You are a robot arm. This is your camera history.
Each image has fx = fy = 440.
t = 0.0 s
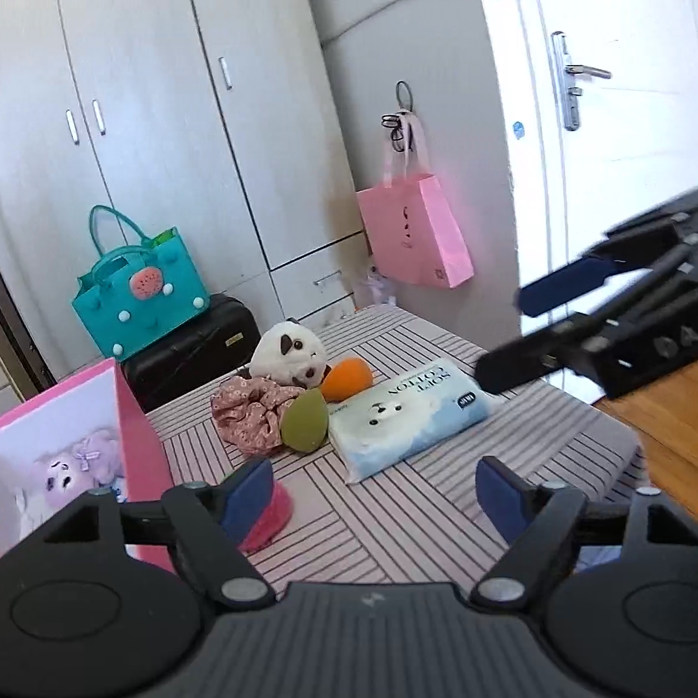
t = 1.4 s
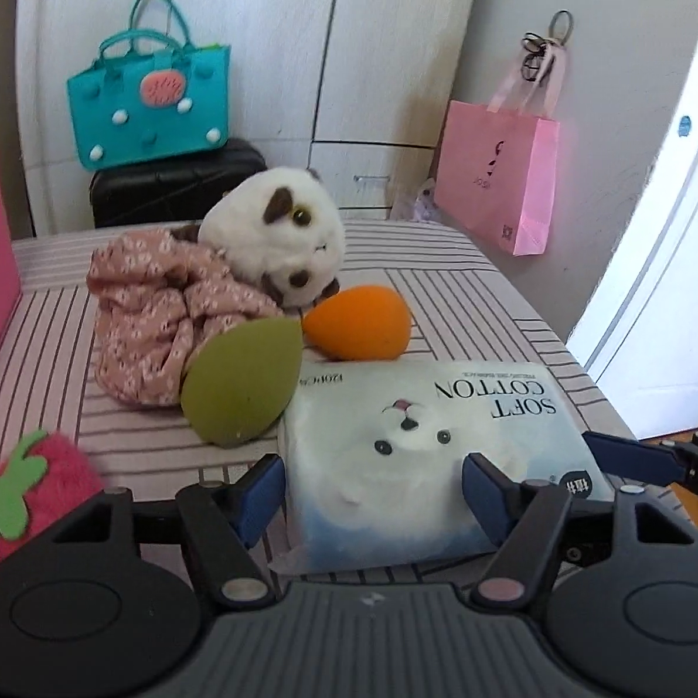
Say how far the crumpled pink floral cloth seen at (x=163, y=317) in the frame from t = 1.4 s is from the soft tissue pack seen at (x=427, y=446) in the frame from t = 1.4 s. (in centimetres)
Approximately 12.4 cm

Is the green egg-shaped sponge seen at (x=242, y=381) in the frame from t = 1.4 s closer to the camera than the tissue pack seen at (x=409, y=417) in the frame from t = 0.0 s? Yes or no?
Yes

